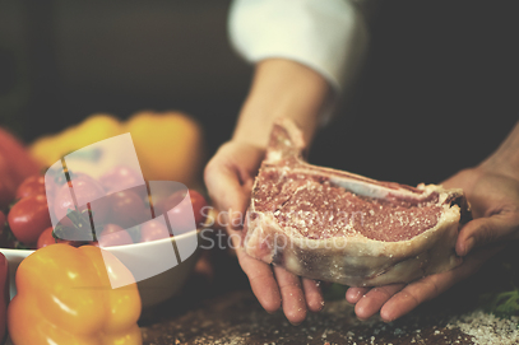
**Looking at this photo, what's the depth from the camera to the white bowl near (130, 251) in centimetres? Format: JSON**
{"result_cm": 58.9}

